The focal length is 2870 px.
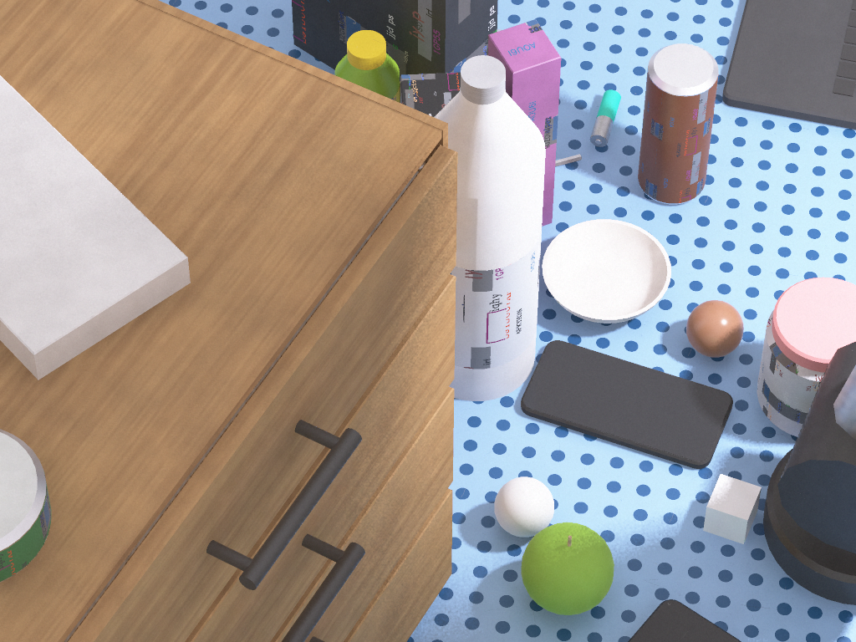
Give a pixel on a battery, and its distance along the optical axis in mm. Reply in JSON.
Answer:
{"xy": [605, 118], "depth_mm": 2275}

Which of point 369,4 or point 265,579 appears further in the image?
point 369,4

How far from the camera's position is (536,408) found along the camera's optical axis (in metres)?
2.109

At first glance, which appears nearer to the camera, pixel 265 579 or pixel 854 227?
pixel 265 579

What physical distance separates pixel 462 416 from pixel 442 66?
28.6cm

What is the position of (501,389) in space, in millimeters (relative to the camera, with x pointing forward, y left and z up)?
(2118, -55, -51)

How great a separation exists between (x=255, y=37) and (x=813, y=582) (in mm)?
677

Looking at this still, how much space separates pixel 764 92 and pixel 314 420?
784 mm

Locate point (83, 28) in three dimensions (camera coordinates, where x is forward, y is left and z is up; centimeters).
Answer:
(171.0, 20.6, 17.4)

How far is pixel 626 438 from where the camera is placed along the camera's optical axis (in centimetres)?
209.2

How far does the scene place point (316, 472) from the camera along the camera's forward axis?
158.2 centimetres

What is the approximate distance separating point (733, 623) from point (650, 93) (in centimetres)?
41.3

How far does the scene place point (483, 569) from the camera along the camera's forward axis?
2.032 meters

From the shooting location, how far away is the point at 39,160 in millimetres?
1614

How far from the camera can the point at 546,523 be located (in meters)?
2.029

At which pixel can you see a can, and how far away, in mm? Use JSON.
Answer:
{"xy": [677, 123], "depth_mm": 2159}

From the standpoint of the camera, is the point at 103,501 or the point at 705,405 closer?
the point at 103,501

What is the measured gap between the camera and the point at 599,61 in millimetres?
2332

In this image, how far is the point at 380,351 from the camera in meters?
1.683
